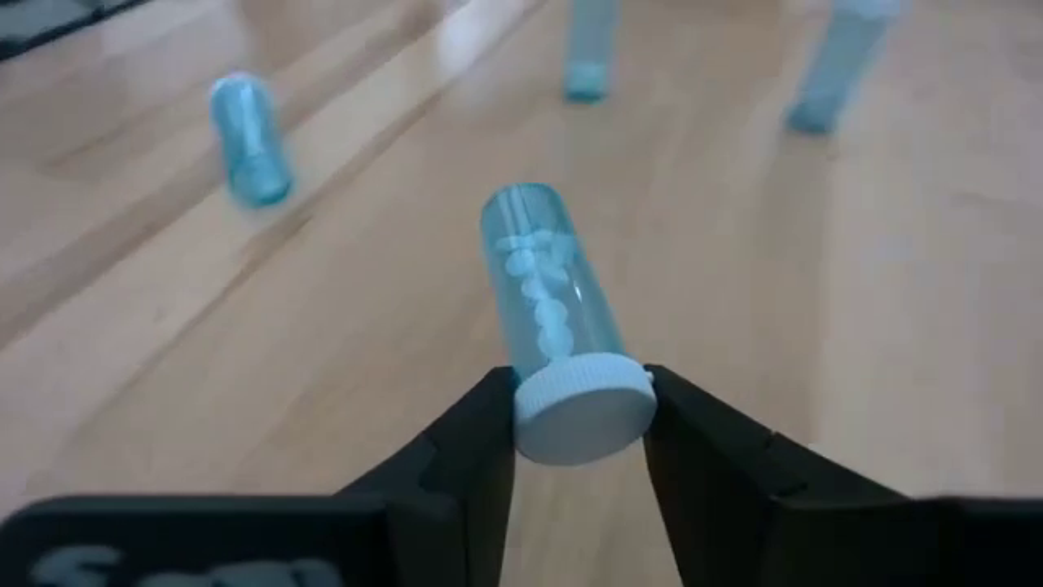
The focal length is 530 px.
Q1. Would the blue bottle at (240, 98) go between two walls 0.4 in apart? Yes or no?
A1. no

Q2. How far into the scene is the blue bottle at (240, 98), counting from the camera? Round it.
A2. approximately 0.22 m

